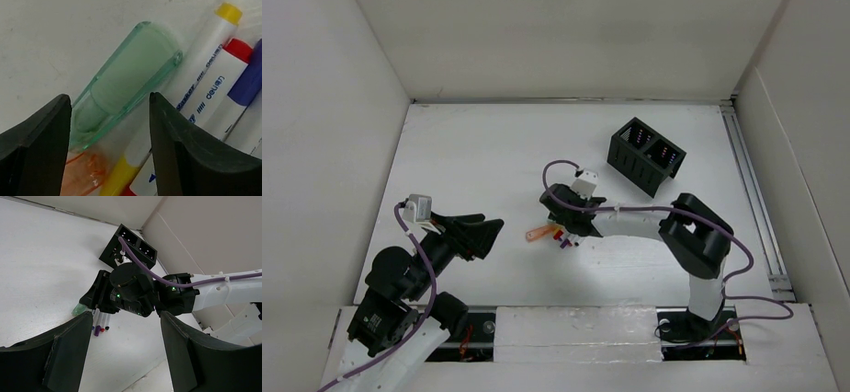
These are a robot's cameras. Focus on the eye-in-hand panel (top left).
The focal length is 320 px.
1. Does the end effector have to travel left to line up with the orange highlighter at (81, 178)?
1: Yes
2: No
1
